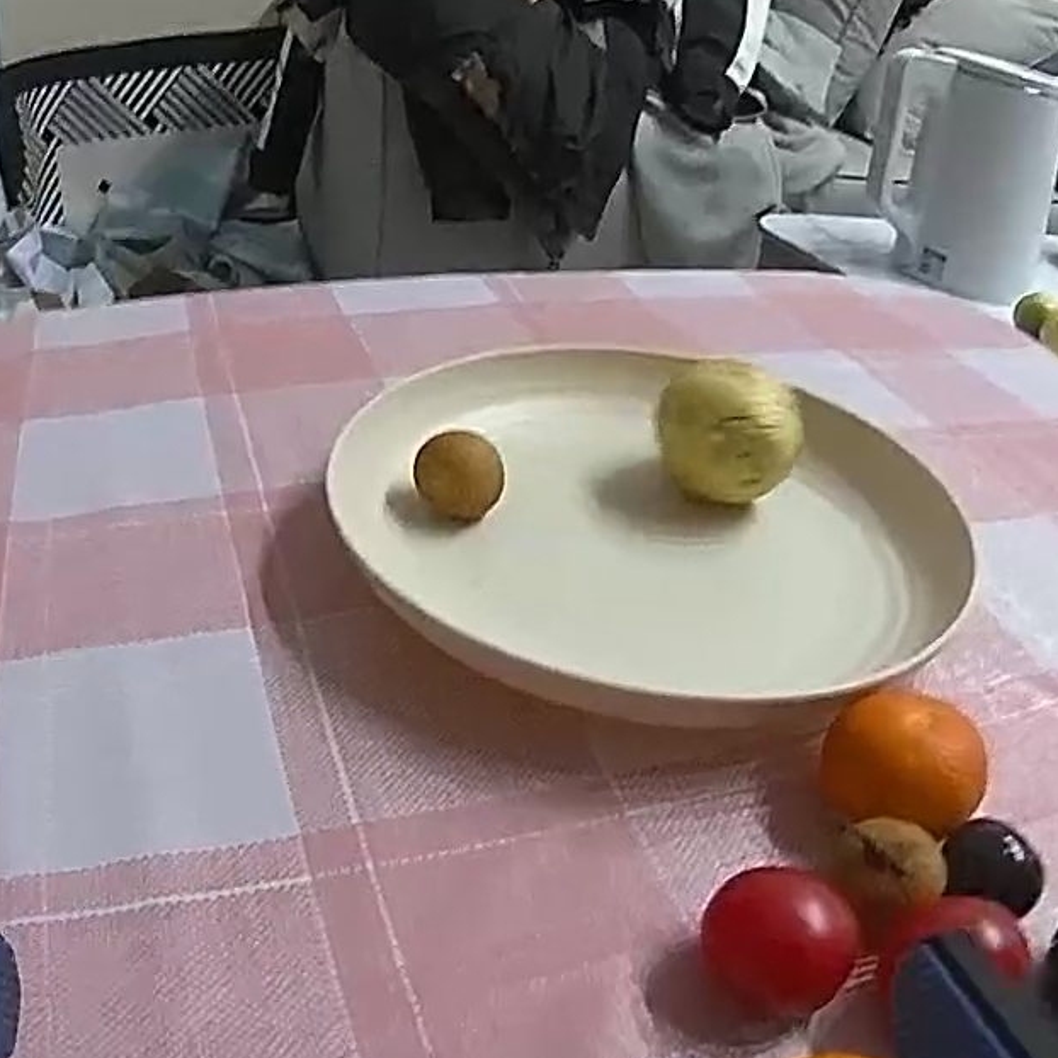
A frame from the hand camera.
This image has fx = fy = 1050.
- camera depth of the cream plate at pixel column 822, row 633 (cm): 34
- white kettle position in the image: column 975, row 160
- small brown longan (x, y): column 460, row 475
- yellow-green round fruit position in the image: column 728, row 432
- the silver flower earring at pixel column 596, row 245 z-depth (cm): not found
